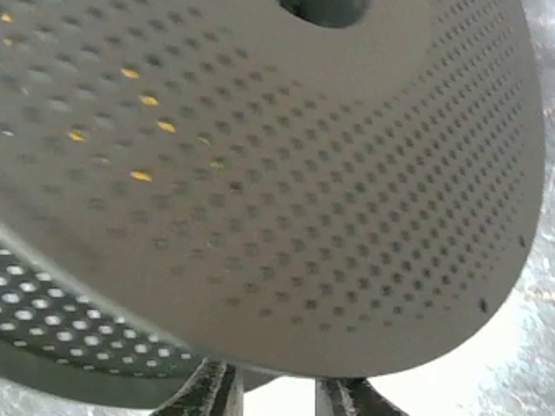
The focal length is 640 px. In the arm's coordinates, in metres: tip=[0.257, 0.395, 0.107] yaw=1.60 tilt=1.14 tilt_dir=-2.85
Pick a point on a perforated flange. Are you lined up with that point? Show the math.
Perforated flange: at (286, 191)
Where the gripper would land if it went straight down: (404, 372)
Gap right in the picture ~ 0.021 m, ignoring height (the point only appears left of the landing spot because of the viewpoint)
Gap up in the picture ~ 0.028 m
Picture right, in the arm's axes = (cos(yaw), sin(yaw)) = (cos(1.60), sin(1.60)) = (-0.029, 1.000)
Picture up, in the arm's axes = (-sin(yaw), cos(yaw)) = (-1.000, -0.029)
Move = gap right * picture right + gap up * picture up = 0.021 * (-0.029, 1.000) + 0.028 * (-1.000, -0.029) = (-0.029, 0.020) m
Goal = tip + move = (0.257, 0.395) + (-0.029, 0.020) = (0.228, 0.415) m
Distance to move = sqrt((-0.029)**2 + 0.020**2) = 0.035 m
Lined up (within 0.02 m)? 0.035 >= 0.02, so no
